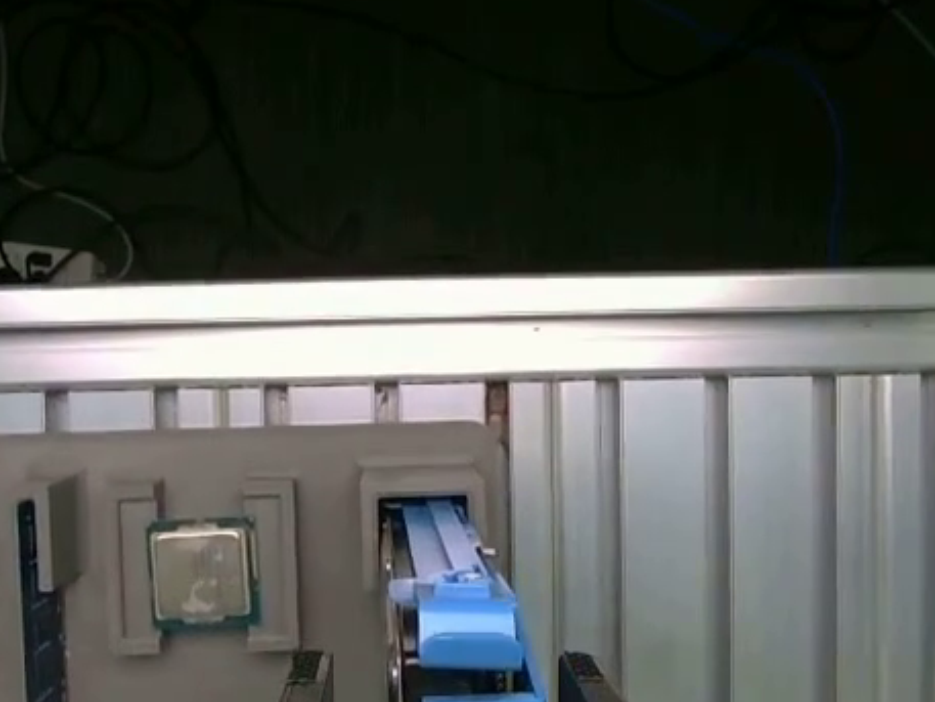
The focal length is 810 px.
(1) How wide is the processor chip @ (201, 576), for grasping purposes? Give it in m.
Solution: 0.034 m
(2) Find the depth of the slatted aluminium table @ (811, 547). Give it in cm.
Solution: 29.4 cm
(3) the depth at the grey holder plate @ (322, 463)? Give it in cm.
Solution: 28.4 cm
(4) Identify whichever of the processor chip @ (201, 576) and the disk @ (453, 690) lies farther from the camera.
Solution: the processor chip
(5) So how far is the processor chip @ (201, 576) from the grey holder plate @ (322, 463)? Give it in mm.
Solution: 55 mm
